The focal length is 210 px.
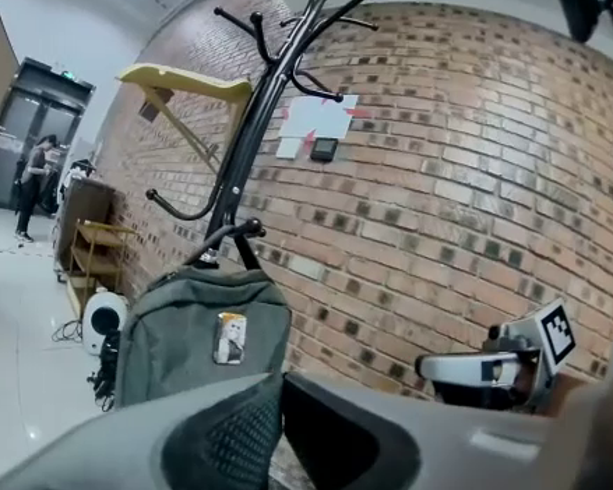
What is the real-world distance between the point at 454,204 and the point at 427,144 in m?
0.219

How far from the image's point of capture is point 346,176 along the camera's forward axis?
719 millimetres

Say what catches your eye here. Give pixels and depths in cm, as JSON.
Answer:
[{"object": "backpack", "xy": [194, 332], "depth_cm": 23.3}, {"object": "rack", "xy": [259, 130], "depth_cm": 36.4}]

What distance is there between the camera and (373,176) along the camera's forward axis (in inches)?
26.92

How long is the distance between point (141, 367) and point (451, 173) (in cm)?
84.3

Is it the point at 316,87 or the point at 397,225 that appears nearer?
the point at 397,225

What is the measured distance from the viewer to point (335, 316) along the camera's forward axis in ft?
2.120

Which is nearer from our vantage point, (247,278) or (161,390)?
(161,390)

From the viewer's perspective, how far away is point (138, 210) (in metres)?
1.367

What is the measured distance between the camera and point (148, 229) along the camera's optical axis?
1240 mm

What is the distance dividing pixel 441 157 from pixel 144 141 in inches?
88.91

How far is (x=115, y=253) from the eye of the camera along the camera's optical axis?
138.3 centimetres

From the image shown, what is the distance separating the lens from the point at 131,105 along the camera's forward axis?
2.166 metres

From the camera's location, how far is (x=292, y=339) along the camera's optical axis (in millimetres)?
686

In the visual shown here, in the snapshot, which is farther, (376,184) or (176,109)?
(176,109)

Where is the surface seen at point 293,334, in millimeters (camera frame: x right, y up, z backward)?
(-41, -311, -689)

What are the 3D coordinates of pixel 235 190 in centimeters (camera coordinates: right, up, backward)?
(-12.0, 9.6, -34.8)

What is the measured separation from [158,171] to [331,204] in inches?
53.95
